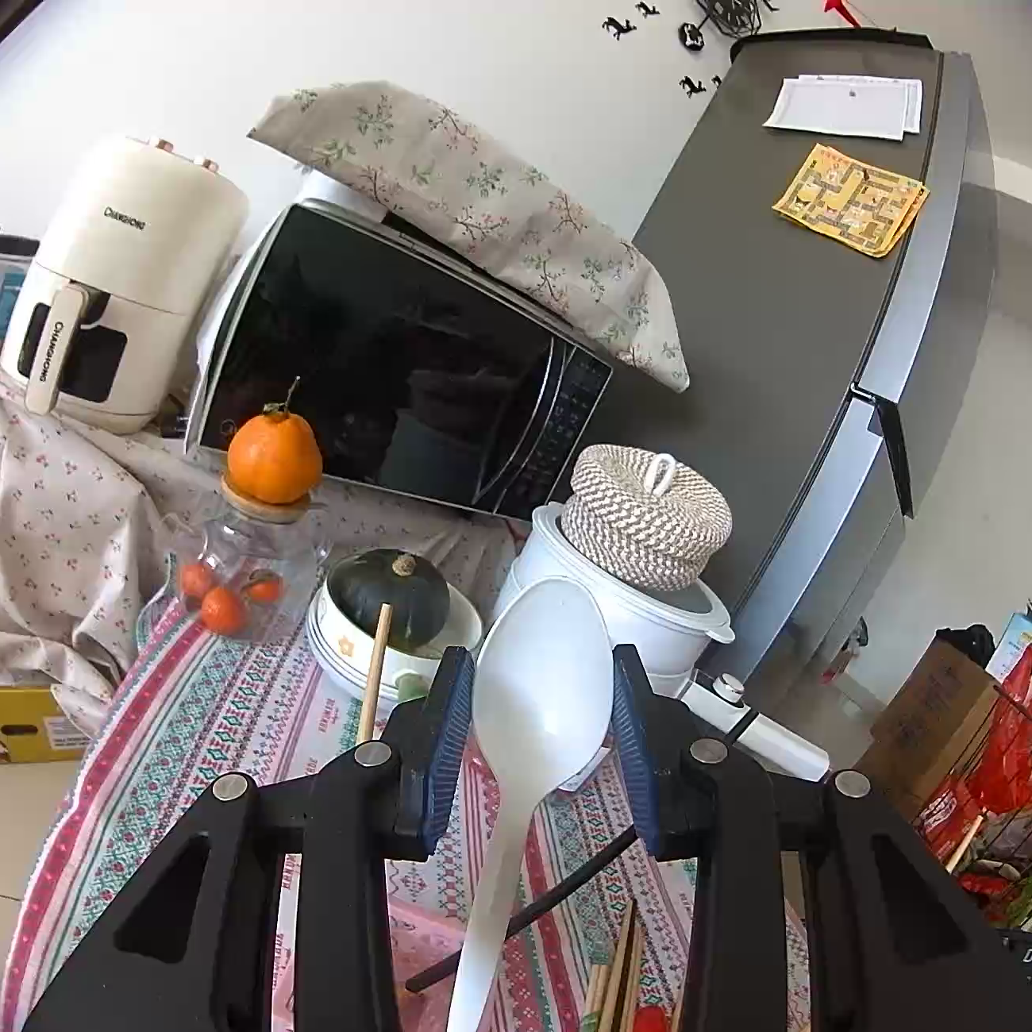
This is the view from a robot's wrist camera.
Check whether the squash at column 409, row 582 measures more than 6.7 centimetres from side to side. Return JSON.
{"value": true}
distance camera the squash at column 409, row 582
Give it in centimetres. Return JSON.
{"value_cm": 40.2}
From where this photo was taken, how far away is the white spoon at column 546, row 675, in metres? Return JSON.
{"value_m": 0.122}
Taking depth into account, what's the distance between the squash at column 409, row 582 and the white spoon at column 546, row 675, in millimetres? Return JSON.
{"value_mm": 303}
